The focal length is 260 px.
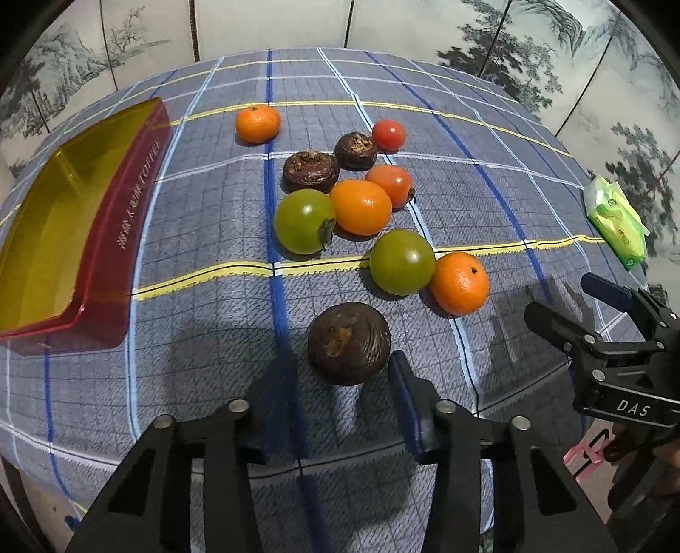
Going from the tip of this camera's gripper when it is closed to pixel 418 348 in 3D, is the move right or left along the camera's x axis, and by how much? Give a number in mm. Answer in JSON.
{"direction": "right", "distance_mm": 45}

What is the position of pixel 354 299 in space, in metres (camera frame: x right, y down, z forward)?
(0.008, 0.006, 0.149)

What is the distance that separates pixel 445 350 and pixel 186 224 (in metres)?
0.189

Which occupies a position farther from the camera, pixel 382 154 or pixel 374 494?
pixel 382 154

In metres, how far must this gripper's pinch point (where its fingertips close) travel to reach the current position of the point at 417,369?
0.044

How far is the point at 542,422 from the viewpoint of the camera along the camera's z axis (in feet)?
0.411

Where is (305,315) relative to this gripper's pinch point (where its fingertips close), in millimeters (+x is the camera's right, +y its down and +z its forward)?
(-19, -20, 11)

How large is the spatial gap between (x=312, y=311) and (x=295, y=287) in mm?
17

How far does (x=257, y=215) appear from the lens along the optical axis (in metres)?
0.165

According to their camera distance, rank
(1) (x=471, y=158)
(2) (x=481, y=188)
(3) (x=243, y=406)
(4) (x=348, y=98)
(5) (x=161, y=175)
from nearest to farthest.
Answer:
(3) (x=243, y=406) < (5) (x=161, y=175) < (2) (x=481, y=188) < (1) (x=471, y=158) < (4) (x=348, y=98)

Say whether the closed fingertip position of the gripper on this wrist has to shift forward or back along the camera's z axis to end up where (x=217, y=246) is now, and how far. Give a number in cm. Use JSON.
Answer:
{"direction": "forward", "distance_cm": 2.1}

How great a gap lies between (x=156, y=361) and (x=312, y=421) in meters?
0.094

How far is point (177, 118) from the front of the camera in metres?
0.221

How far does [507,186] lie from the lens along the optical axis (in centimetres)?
22.5

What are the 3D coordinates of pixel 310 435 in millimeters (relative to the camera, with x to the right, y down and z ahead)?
(-15, 72, 113)

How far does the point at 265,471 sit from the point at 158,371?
0.079m

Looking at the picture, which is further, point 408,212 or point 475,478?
point 408,212

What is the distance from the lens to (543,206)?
0.226m

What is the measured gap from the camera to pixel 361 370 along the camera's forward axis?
0.354 ft

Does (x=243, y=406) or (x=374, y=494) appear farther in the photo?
(x=374, y=494)

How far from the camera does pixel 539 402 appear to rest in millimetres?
132

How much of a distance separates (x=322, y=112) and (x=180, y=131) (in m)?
0.159

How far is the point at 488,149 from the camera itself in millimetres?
257

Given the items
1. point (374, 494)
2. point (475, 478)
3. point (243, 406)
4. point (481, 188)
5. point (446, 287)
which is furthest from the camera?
point (481, 188)

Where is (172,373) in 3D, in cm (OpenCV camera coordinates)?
(-9.1, 4.6, 11.5)

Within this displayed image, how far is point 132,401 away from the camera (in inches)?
4.10

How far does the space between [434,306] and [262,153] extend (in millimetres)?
183
